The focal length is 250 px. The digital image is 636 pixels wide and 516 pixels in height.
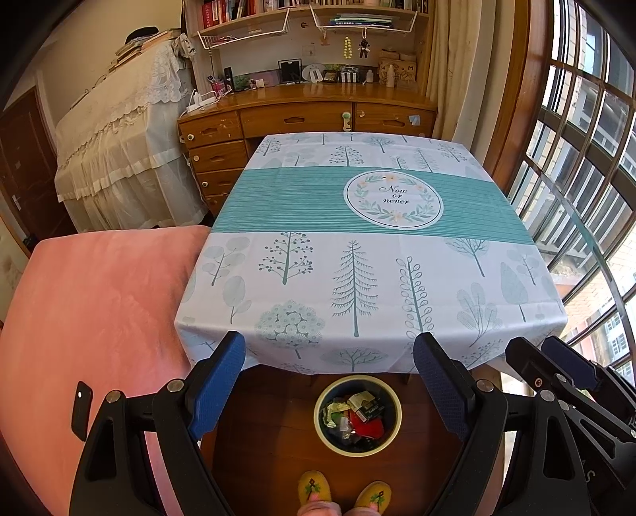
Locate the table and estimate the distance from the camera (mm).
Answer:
(358, 254), 379 mm

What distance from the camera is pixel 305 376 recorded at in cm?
90.6

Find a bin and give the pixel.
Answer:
[357,449]

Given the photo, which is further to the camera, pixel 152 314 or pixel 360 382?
pixel 360 382

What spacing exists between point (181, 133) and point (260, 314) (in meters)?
1.170

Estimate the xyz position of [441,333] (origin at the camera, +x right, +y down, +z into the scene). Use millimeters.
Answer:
(153, 82, 293)

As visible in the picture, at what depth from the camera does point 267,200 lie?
47.6cm

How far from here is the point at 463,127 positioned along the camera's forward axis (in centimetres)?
68.9

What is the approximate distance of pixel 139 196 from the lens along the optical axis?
113.5 centimetres

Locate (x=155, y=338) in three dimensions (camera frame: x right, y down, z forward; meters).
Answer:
(-0.385, 0.152, 0.438)

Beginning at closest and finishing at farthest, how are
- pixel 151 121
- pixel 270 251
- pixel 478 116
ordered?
pixel 270 251 < pixel 478 116 < pixel 151 121

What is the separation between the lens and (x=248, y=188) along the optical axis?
1.676 feet

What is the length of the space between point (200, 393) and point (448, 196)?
0.547 m

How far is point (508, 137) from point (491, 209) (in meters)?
0.397

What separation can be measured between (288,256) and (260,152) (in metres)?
0.416

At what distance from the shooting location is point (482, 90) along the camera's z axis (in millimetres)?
561

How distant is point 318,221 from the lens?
42.8 cm

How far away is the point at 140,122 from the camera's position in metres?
0.804

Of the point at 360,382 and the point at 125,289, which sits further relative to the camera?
the point at 360,382
